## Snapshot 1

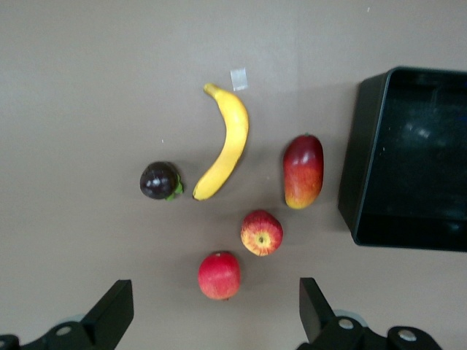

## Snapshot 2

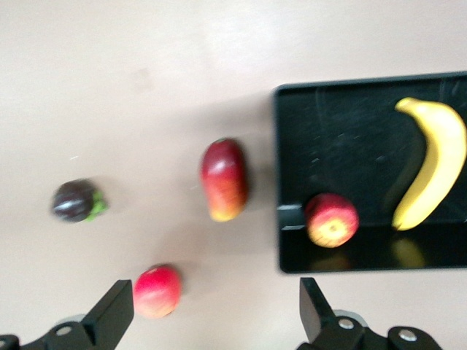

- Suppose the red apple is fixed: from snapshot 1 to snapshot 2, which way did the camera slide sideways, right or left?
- Left.
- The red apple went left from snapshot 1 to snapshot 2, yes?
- No.
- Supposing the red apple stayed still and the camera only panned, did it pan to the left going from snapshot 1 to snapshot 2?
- Yes.
